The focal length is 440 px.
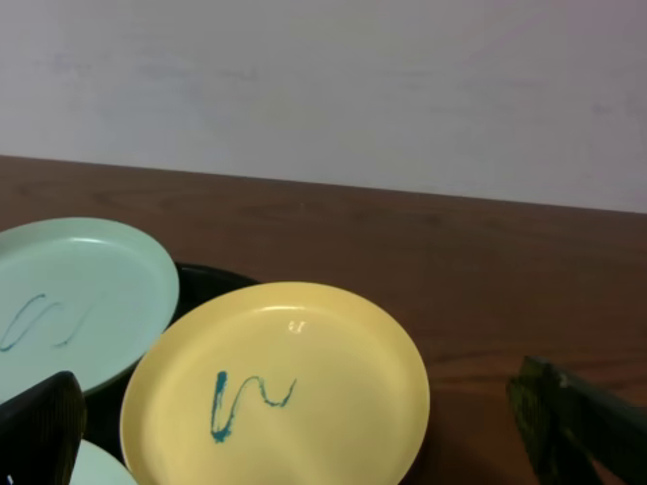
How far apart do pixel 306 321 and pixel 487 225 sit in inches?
12.48

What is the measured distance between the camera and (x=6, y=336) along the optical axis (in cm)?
29.5

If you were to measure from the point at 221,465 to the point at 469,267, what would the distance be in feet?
1.044

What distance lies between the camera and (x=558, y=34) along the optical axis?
0.516 m

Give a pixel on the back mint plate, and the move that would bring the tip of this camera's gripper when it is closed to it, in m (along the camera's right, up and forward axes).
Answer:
(41,324), offset (-0.203, -0.027, 0.214)

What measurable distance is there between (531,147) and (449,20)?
19.3cm

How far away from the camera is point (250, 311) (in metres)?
0.327

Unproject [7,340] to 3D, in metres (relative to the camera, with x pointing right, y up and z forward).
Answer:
(-0.225, -0.070, 0.292)

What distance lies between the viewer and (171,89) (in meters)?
0.556

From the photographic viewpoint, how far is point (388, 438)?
0.250 m

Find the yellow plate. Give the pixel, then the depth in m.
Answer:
(278, 384), 0.284 m

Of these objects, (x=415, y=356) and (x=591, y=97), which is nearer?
(x=415, y=356)

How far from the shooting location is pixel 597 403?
7.3cm

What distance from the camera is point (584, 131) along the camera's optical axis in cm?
56.7

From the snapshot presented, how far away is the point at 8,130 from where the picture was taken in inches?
23.32

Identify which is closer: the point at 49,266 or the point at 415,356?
the point at 415,356

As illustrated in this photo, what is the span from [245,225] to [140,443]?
289 mm

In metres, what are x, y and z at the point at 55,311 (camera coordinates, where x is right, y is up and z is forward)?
(-0.207, -0.054, 0.320)

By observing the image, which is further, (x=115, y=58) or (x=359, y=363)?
(x=115, y=58)
